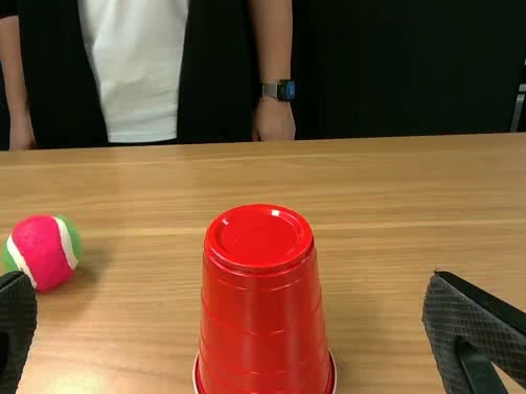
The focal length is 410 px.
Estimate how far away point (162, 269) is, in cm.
38.2
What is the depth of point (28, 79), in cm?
68.3
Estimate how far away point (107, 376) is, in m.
0.282
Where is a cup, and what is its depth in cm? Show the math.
Location: (263, 342)
Edge pixels: (202, 299), (321, 299)
Size in the image = 321 - 202 = 119 px
True size ≈ 7.0 cm
Depth = focal length · true size / size in the image = 410 · 7.0 / 119 = 24.1 cm
